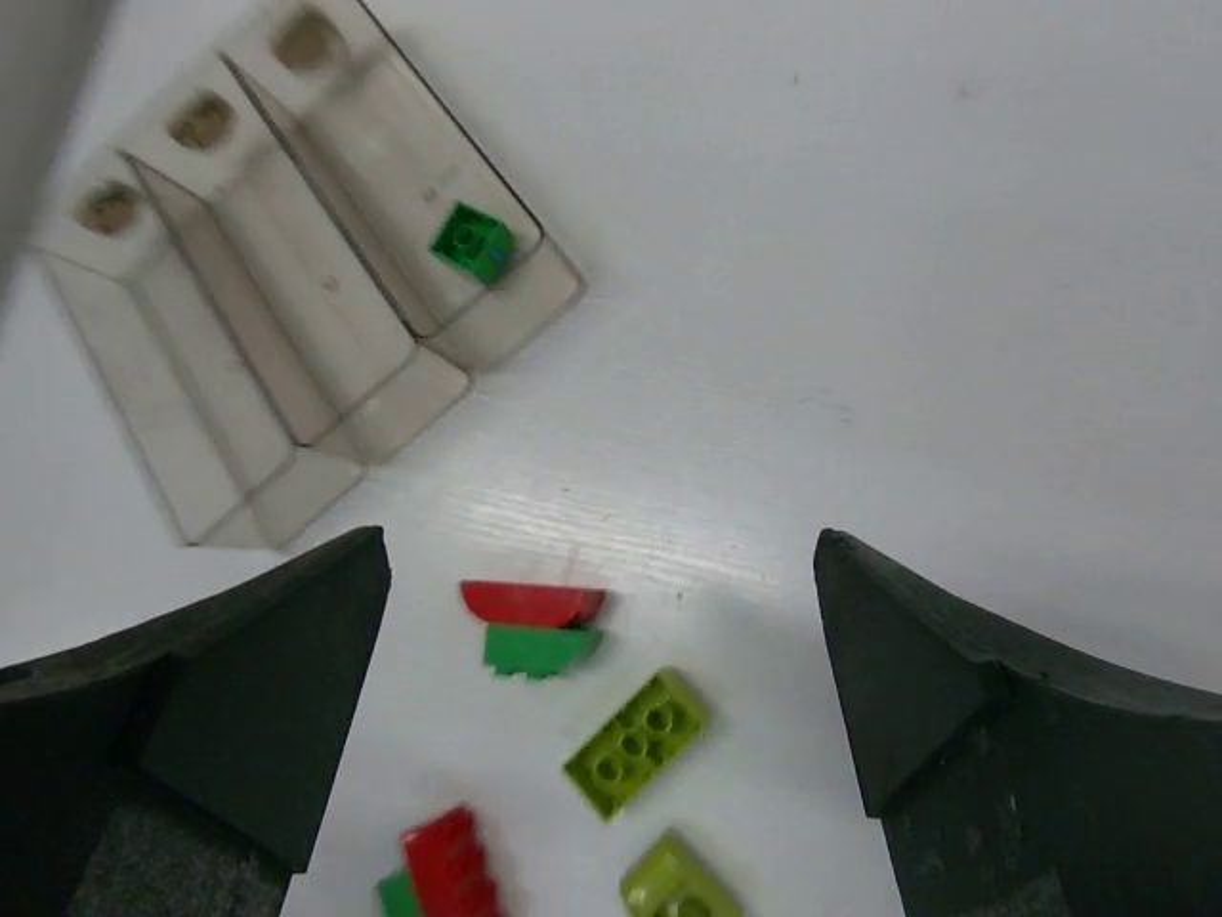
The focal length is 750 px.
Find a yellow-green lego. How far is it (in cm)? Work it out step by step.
Location: (659, 721)
Edge pixels: (584, 796), (689, 690)
Span in pixels = √((689 − 584)² + (796 − 690)²) = 149 px
Physical span ≈ 6.7 cm
Distance from the camera = focal length × physical span / span in pixels = 750 × 6.7 / 149 = 33.7 cm
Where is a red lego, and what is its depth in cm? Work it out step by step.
Location: (443, 851)
Edge pixels: (415, 882), (485, 860)
Span in pixels = √((485 − 415)² + (882 − 860)²) = 73 px
Physical span ≈ 3.4 cm
Distance from the camera = focal length × physical span / span in pixels = 750 × 3.4 / 73 = 34.9 cm
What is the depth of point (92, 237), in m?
0.446
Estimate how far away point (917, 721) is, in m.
0.098
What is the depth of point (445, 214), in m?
0.423
